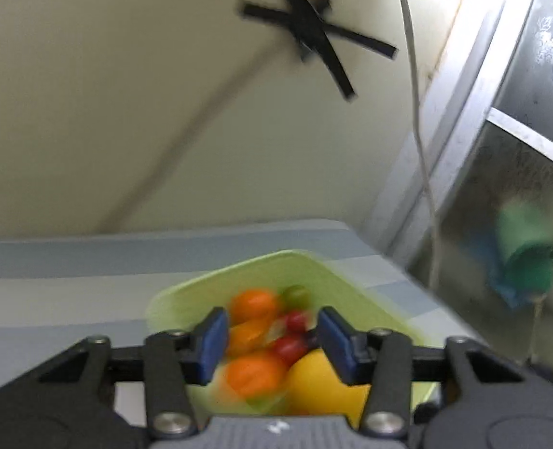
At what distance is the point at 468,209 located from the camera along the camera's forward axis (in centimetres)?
51.0

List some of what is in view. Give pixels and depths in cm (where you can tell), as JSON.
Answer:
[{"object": "large yellow fruit", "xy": [318, 383]}, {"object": "light green basket", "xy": [361, 296]}, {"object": "cream wall", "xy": [76, 94], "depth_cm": 27.0}, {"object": "white cable", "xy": [417, 103]}]

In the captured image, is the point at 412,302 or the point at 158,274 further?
the point at 412,302

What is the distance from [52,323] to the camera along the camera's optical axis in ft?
0.736

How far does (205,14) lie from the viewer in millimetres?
291

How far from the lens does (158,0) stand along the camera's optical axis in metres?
0.260

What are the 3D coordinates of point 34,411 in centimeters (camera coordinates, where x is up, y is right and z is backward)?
(-3.8, -5.0, -5.3)

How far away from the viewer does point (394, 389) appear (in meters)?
0.069

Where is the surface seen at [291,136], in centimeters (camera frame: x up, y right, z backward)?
(10.8, 1.8, -42.9)

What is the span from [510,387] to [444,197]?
530 mm

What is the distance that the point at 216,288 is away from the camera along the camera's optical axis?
0.259 m

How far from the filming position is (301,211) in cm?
51.6

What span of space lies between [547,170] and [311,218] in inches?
14.34

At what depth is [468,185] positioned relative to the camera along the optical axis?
506mm

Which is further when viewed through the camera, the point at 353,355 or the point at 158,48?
the point at 158,48

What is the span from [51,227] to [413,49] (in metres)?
0.392

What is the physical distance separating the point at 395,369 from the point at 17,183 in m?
0.348

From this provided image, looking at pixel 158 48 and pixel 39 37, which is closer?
pixel 39 37
